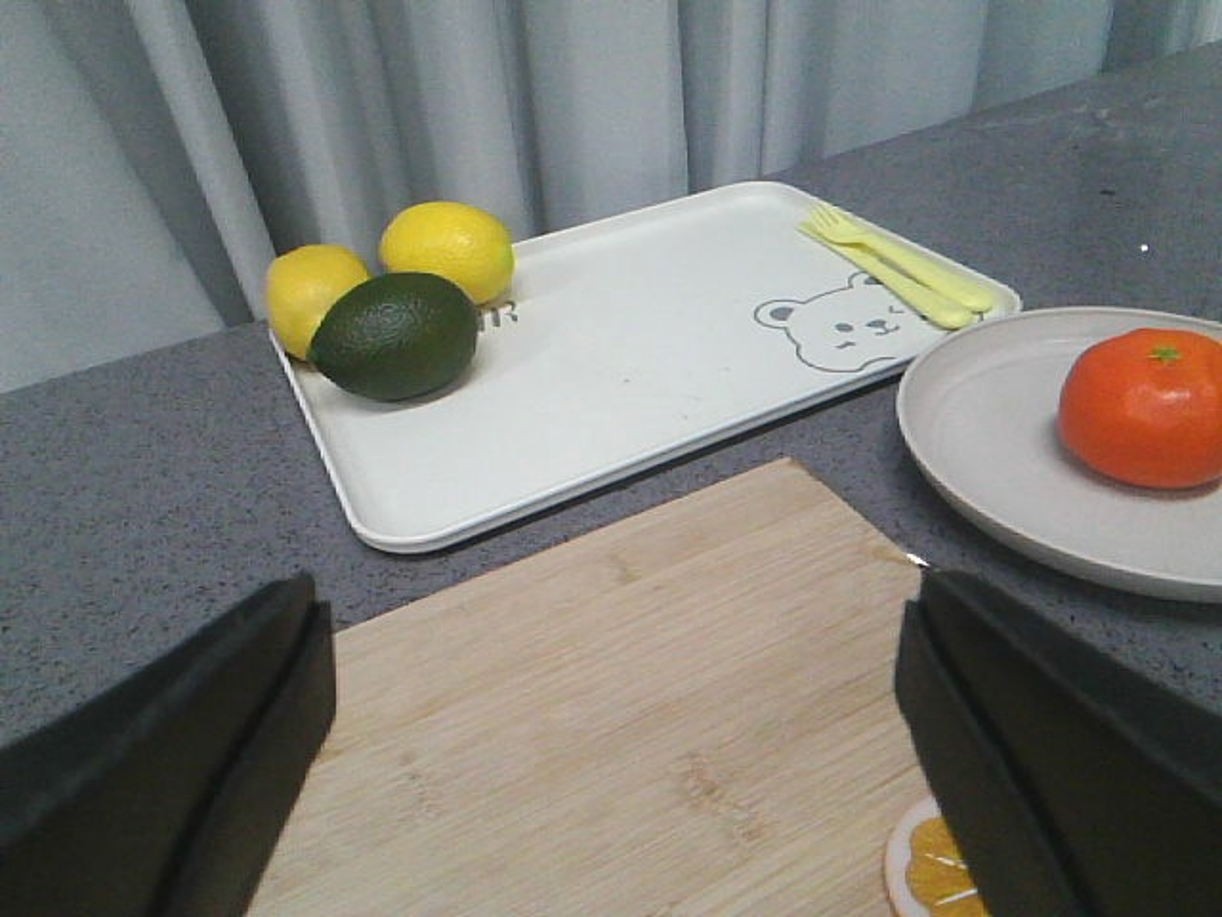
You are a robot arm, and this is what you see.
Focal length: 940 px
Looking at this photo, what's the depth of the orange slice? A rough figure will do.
25cm
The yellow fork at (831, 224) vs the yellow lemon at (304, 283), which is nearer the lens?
The yellow lemon
